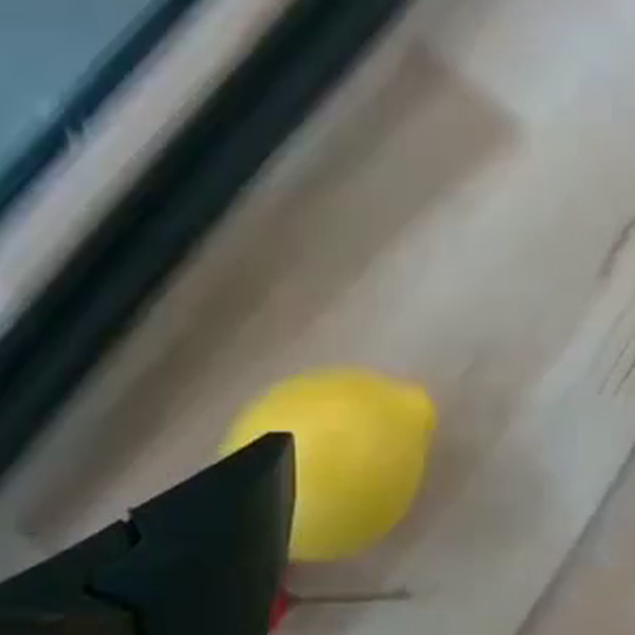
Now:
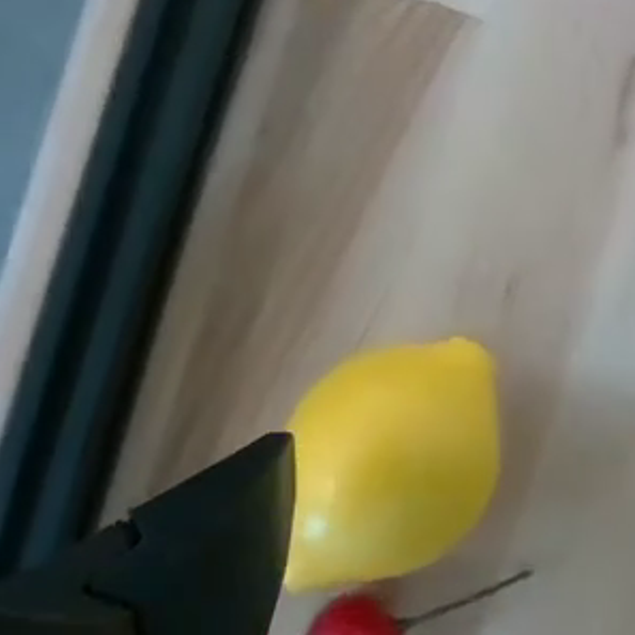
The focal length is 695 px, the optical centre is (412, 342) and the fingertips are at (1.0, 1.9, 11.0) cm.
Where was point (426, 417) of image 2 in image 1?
[369, 441]
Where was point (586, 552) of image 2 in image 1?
[461, 589]
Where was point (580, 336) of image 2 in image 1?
[512, 422]
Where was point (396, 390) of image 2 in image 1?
[355, 409]
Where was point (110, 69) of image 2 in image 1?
[224, 60]
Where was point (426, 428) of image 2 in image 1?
[366, 450]
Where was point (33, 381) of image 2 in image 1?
[42, 307]
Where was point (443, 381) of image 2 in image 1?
[392, 416]
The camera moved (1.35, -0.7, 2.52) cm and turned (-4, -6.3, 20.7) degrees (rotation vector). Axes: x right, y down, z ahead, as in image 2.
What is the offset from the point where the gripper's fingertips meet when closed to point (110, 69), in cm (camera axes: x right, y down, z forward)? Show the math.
Same point in image 1: (224, 60)
Lens distortion: small
Without the rotation = (224, 60) rotated by (4, 6.3, -20.7) degrees = (204, 85)
Parallax in x = 204 - 110 = 94 px
Pixels from centre = 204 - 412 = -208 px
Depth = (focal length * move right - pixels from centre * move ahead) / parallax = (695 * 1.35 - (-208) * 2.52) / 94 = (938.25 - (-524.16)) / 94 = 1462.41 / 94 = 15.6 cm
Right of the camera = (x - centre x) * depth / focal length = (110 - 412) * 15.6 / 695 = -6.8 cm
Down from the camera = (y - centre y) * depth / focal length = (69 - 342) * 15.6 / 695 = -6.1 cm
From the fingertips = (right, down, depth) - fingertips = (-6.8, -6.1, 15.6) - (1.0, 1.9, 11.0) = (-7.8, -8.0, 4.6) cm
Would closing now pinch that exact spot? no
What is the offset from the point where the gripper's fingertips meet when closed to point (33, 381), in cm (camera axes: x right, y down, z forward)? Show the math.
Same point in image 1: (42, 307)
Lens distortion: small
Without the rotation = (42, 307) rotated by (4, 6.3, -20.7) degrees = (136, 376)
Parallax in x = 136 - 33 = 103 px
Pixels from centre = 136 - 412 = -276 px
Depth = (focal length * move right - pixels from centre * move ahead) / parallax = (695 * 1.35 - (-276) * 2.52) / 103 = (938.25 - (-695.52)) / 103 = 1633.77 / 103 = 15.9 cm
Right of the camera = (x - centre x) * depth / focal length = (33 - 412) * 15.9 / 695 = -8.7 cm
Down from the camera = (y - centre y) * depth / focal length = (381 - 342) * 15.9 / 695 = 0.9 cm
From the fingertips = (right, down, depth) - fingertips = (-8.7, 0.9, 15.9) - (1.0, 1.9, 11.0) = (-9.7, -1.0, 4.9) cm
Would closing now pinch that exact spot? no
